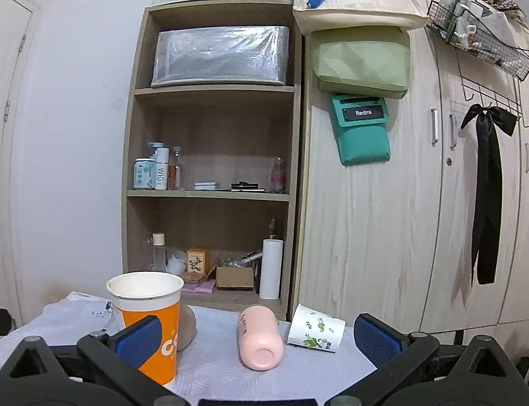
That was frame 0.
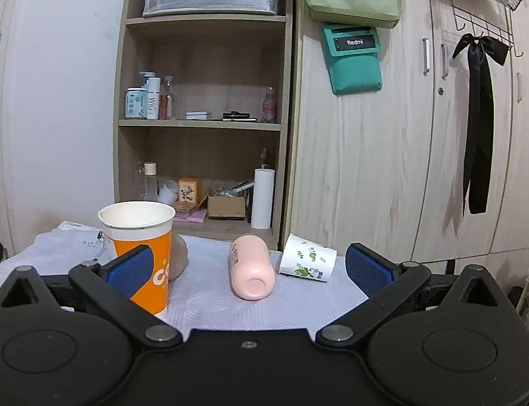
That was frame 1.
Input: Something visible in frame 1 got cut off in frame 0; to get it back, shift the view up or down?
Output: down
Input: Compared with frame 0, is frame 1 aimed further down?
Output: yes
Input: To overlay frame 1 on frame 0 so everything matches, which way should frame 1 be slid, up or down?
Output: down
